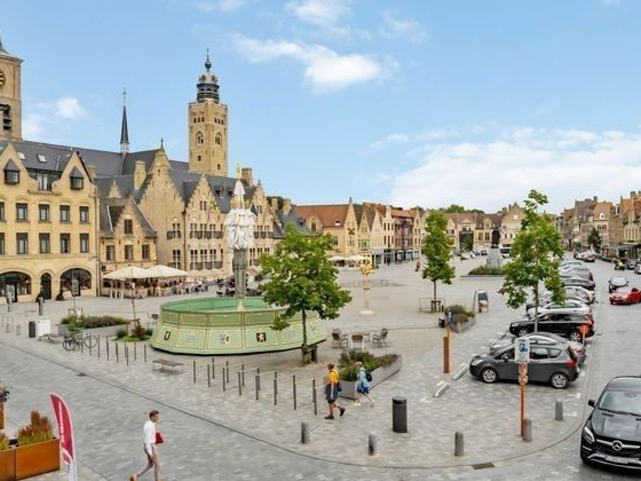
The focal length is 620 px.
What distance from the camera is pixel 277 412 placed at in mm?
18921

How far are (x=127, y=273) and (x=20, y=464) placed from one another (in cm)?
2515

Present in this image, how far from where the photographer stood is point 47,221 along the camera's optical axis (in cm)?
5836

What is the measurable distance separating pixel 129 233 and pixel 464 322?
42.9 meters

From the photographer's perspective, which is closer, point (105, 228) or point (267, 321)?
point (267, 321)

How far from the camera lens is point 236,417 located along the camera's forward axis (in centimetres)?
1865

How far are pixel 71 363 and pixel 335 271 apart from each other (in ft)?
38.5

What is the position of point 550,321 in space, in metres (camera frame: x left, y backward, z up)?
(-11.36, -30.08, -3.99)

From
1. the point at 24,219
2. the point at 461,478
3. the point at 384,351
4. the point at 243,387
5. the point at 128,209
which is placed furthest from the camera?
the point at 128,209

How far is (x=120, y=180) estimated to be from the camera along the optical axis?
76346 millimetres

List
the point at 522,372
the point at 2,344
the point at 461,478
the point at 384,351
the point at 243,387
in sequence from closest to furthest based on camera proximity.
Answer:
1. the point at 461,478
2. the point at 522,372
3. the point at 243,387
4. the point at 384,351
5. the point at 2,344

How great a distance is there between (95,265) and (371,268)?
29.1 meters

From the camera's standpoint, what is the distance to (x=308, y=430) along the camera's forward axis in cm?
1632

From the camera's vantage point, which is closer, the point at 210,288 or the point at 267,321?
the point at 267,321

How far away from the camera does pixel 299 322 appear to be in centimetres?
2991

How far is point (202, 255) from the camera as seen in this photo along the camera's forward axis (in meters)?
75.6

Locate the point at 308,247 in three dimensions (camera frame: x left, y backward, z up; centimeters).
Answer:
(40, -2484, -26)

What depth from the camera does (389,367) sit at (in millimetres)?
23268

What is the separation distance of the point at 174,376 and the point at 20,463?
33.3 feet

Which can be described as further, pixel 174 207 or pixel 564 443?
pixel 174 207

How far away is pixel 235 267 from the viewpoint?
37.8m

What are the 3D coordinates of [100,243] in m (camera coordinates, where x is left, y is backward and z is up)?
(21.18, -64.16, -0.12)

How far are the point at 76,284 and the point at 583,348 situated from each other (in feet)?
159
